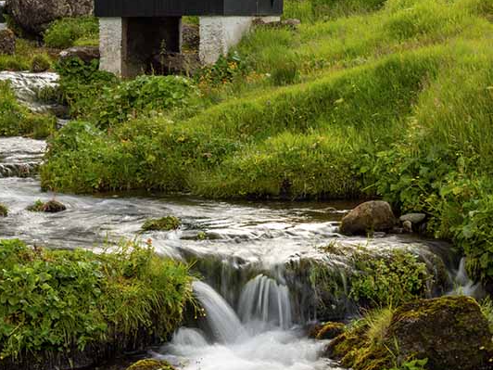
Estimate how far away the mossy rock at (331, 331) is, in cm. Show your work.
Endpoints: (316, 331), (343, 331)
Actual size ≈ 27.4 cm
Size in pixels = 343 - 316 = 27 px
Focal length ≈ 1180 px
Distance = focal length · actual size / size in pixels = 1180 · 27.4 / 27 = 1197.5 cm
